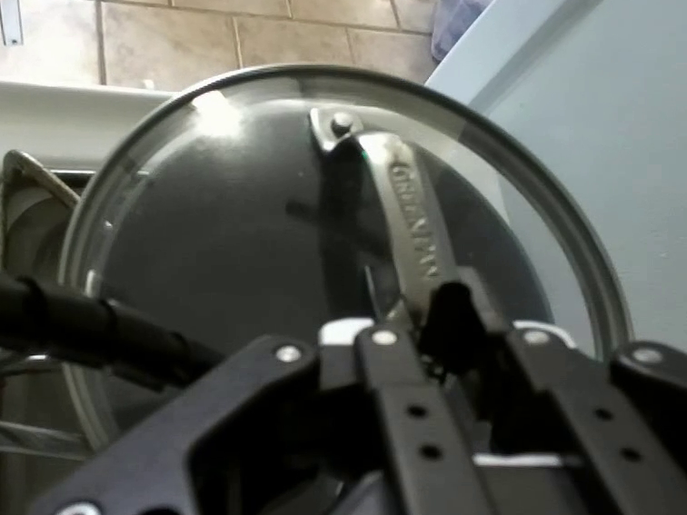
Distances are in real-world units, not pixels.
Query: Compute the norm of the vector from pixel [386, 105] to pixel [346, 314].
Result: around 7.3 centimeters
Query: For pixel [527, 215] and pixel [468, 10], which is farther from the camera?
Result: pixel [468, 10]
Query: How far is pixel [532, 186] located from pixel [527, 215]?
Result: around 1.0 centimeters
